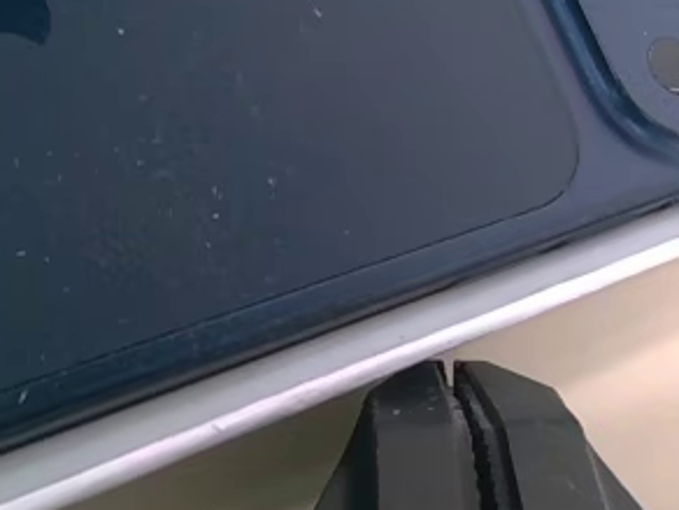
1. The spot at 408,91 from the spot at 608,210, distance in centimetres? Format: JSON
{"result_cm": 2.6}
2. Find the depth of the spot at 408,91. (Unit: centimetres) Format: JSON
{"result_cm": 9.5}
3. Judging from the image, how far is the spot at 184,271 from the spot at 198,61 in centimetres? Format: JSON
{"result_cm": 2.1}
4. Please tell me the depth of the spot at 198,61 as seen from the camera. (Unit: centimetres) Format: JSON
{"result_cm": 9.0}
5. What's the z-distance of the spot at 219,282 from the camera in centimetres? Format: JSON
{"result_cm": 8.3}
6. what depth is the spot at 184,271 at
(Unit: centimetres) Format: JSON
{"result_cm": 8.3}
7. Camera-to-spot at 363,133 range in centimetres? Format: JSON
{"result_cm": 9.1}
